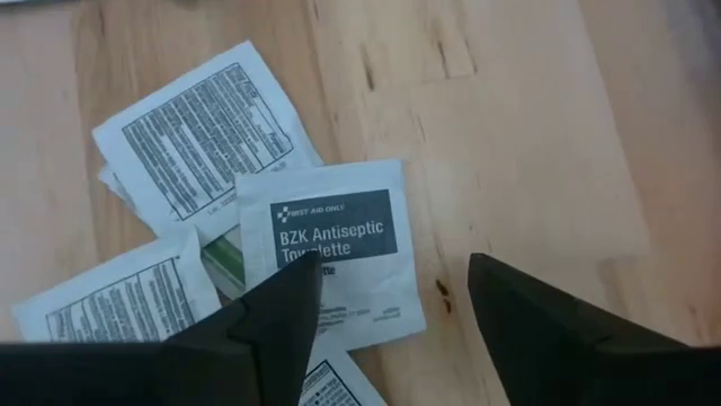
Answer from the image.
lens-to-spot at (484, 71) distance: 13cm
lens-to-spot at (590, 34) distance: 13cm
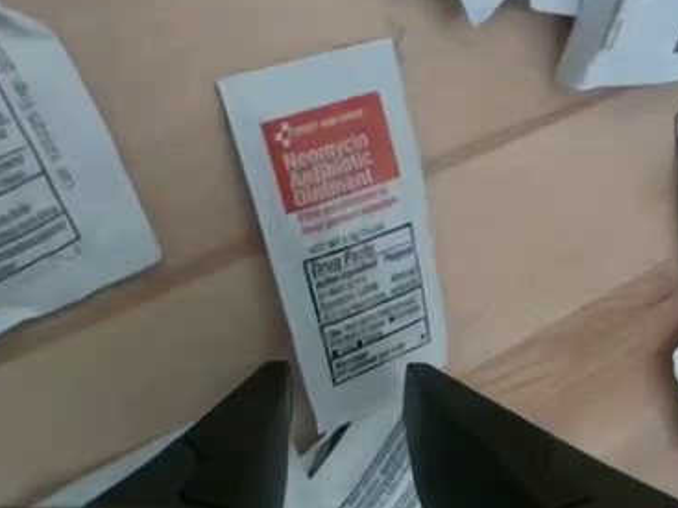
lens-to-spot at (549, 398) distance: 13cm
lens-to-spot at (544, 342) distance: 12cm
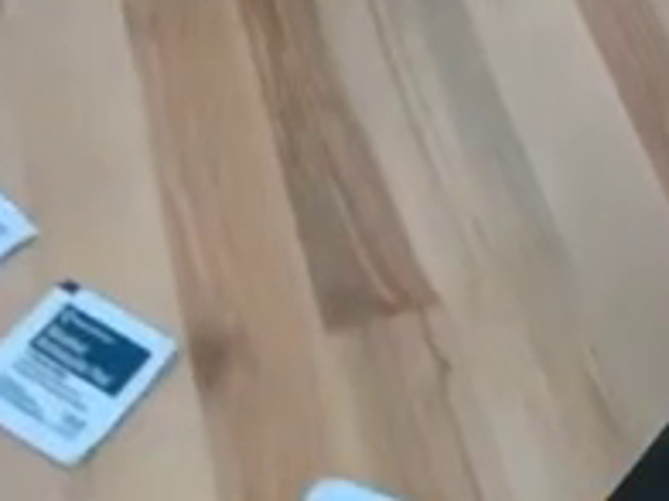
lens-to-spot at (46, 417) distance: 38cm
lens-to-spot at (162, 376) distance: 39cm
